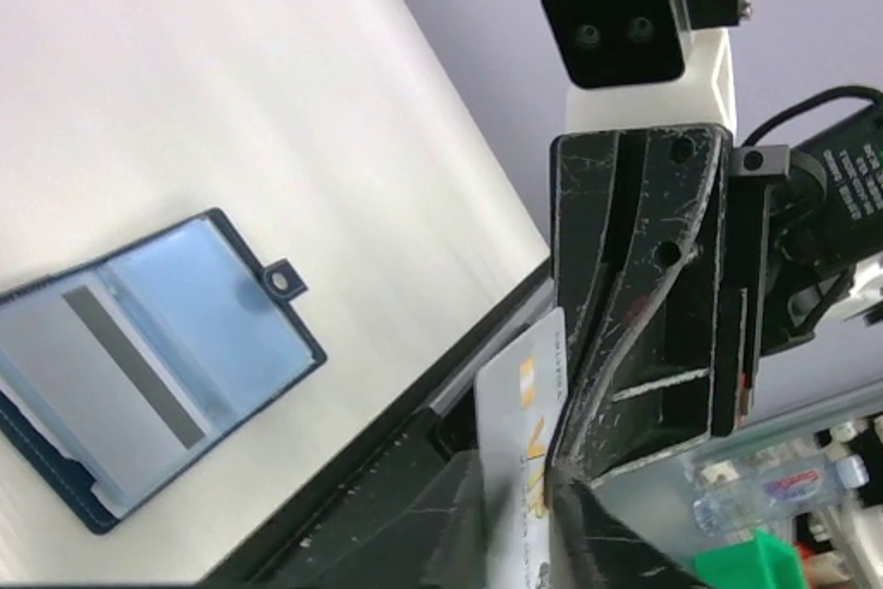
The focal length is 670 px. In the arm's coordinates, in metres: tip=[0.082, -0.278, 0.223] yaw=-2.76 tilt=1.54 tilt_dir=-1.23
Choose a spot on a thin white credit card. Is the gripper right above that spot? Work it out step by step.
Thin white credit card: at (524, 383)
Spot straight below the gripper: (507, 477)
Error right in the picture ≈ -0.004 m
Error up in the picture ≈ 0.020 m
Picture right, in the arm's axes = (cos(yaw), sin(yaw)) = (cos(-2.76), sin(-2.76)) = (-0.928, -0.372)
Picture up, in the arm's axes = (-sin(yaw), cos(yaw)) = (0.372, -0.928)
Move = error right × picture right + error up × picture up = -0.004 × (-0.928, -0.372) + 0.020 × (0.372, -0.928) = (0.011, -0.017) m
Target = tip + move = (0.082, -0.278) + (0.011, -0.017) = (0.093, -0.295) m
Distance to move = √(0.011² + (-0.017)²) = 0.02025 m
Lined up (within 0.02 m)? 0.02025 ≥ 0.02, so no
